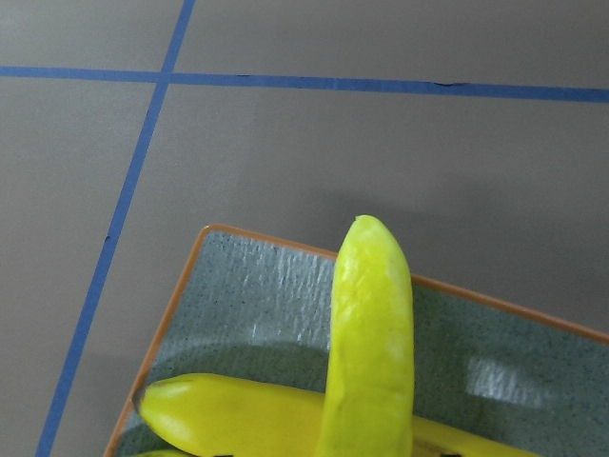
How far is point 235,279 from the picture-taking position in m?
0.23

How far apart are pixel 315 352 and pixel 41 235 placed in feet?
0.78

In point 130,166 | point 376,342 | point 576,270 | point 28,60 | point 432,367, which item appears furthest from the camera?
point 28,60

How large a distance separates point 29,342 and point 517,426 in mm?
299

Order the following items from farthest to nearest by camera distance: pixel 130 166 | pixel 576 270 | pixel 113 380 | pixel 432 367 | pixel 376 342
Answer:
pixel 130 166 > pixel 113 380 > pixel 576 270 > pixel 432 367 > pixel 376 342

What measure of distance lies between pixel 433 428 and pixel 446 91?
0.22m

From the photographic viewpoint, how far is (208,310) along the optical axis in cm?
22.5

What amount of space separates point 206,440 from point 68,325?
0.541ft

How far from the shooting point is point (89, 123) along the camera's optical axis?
1.154 ft

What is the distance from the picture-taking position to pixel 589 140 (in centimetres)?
27.6

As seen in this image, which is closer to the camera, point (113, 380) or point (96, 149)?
point (113, 380)

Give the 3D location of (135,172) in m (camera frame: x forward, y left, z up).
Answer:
(0.329, 0.126, 0.043)

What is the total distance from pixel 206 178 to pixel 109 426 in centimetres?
17.2

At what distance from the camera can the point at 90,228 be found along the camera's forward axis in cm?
32.0

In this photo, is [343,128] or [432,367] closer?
[432,367]

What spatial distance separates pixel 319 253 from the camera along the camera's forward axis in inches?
8.68

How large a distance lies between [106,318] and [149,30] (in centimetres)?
24.0

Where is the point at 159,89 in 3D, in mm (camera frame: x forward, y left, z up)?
(350, 115, 111)

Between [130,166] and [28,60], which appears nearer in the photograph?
[130,166]

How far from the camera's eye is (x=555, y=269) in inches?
10.11

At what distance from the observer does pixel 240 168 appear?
0.31 meters

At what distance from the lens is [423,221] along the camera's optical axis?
10.97 inches

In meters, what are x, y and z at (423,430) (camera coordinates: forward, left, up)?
(0.177, -0.048, -0.081)
